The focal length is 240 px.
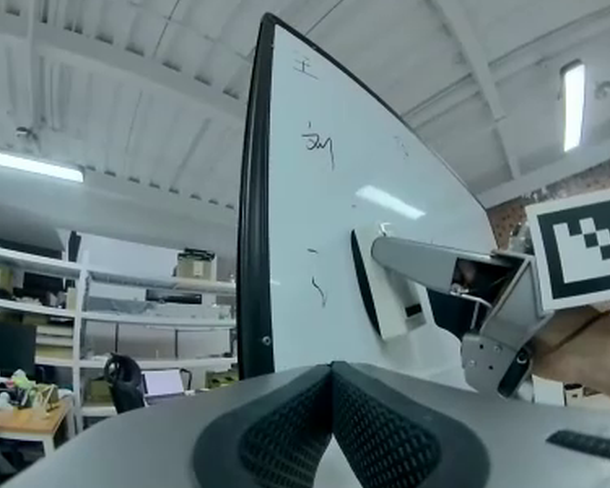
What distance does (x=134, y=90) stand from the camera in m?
1.437

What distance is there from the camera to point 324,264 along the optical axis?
0.210 metres

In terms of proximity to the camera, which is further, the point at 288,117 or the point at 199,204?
the point at 199,204

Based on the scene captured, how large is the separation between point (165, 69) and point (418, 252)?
1.949 m

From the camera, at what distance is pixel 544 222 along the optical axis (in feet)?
0.338

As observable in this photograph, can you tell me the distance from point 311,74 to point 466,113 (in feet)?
7.405

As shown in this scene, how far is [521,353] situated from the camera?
4.79 inches

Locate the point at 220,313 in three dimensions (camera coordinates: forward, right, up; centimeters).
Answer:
(350.8, -126.6, -102.1)

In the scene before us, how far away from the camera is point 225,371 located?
2.746 meters

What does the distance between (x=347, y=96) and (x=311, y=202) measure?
0.842 ft

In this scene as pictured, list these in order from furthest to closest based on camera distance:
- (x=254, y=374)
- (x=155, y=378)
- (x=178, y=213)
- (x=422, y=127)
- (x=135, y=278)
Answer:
(x=178, y=213)
(x=135, y=278)
(x=422, y=127)
(x=155, y=378)
(x=254, y=374)

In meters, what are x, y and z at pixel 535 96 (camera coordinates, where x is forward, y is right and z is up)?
(1.464, 2.038, 1.358)

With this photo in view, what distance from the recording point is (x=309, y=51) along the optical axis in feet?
1.135

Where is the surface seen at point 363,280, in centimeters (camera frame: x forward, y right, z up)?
(23.3, 5.7, -3.6)

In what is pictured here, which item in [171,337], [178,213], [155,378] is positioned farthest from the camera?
[171,337]

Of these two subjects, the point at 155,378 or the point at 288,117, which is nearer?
the point at 288,117

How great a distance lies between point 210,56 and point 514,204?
349.5 centimetres

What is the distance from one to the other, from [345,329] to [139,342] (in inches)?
152.61

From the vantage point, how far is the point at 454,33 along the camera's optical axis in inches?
41.24

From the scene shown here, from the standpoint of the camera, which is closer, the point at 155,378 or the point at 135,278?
the point at 155,378

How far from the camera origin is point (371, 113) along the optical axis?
1.347 feet

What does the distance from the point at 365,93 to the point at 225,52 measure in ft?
4.729

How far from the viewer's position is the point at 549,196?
2110 millimetres
